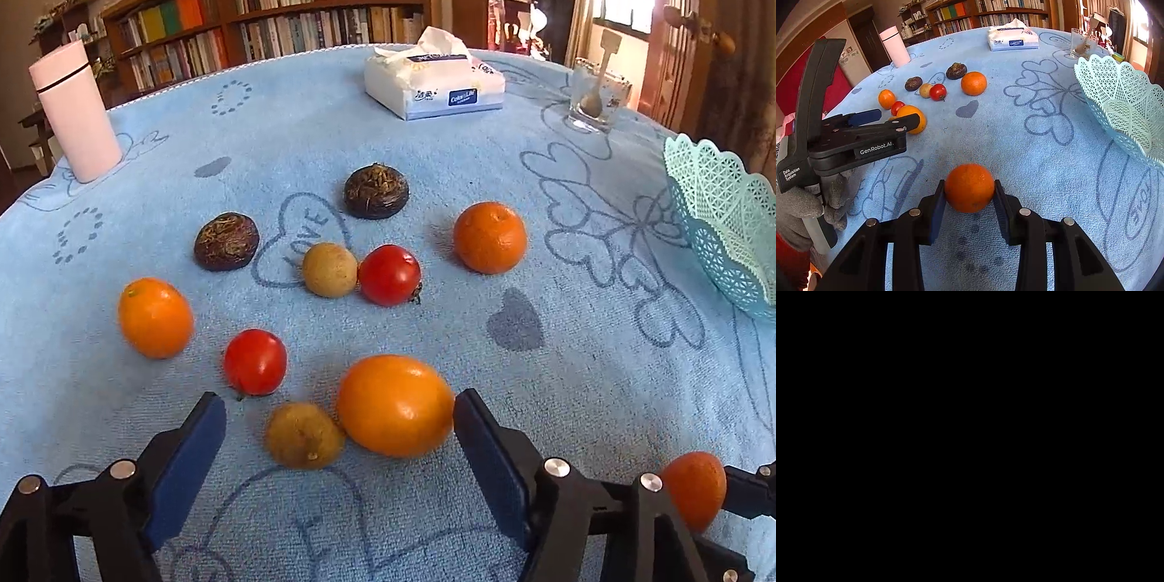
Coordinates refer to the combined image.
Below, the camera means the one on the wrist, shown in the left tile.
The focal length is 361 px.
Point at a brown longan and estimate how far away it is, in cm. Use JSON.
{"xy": [303, 436], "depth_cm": 11.9}
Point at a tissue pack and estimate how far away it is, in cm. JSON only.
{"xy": [434, 83], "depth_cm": 28.0}
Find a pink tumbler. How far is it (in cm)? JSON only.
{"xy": [77, 112], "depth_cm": 25.9}
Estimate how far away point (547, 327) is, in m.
0.158
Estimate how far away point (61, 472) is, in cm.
12.2
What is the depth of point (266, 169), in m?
0.257
